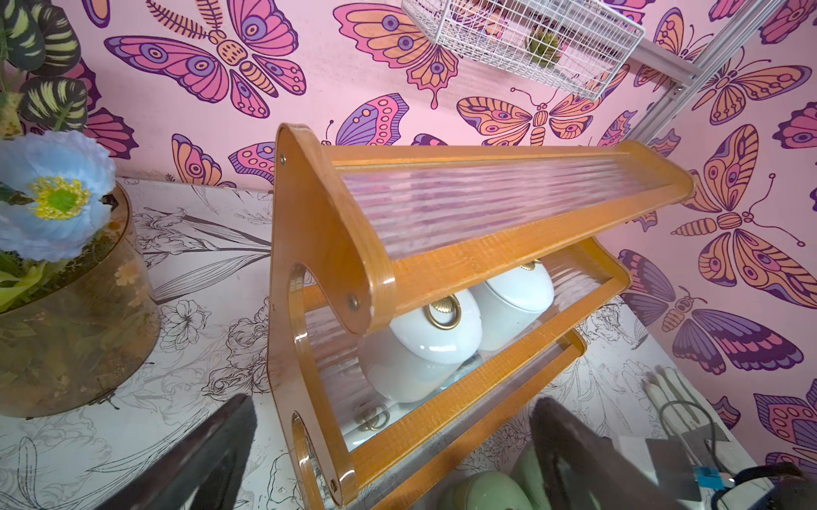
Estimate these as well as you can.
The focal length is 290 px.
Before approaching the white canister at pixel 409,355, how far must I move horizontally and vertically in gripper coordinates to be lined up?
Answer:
Move the gripper 0.9 cm to the right and 4.4 cm down.
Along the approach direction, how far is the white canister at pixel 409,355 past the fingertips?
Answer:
About 6.6 cm.
